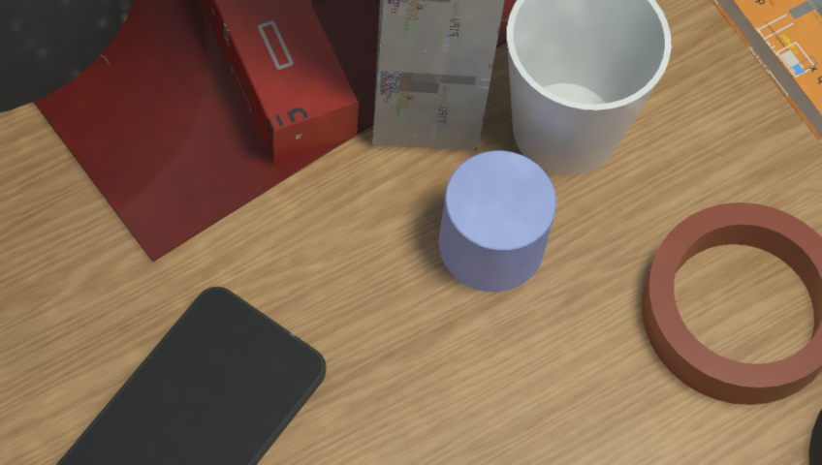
[INFO] true distance the cylinder at pixel <496, 221> to the cup at pixel <582, 71>: 12.3 cm
[INFO] true distance point <305, 307> to point <571, 28>: 19.7 cm
[INFO] true distance point <816, 355> to point <554, 436>: 13.5 cm
[INFO] true distance point <428, 357> to point <399, 115>: 12.4 cm
[INFO] the cylinder at pixel <496, 221> z-depth: 100.1 cm
[INFO] the cup at pixel <582, 71> depth from viewpoint: 108.1 cm
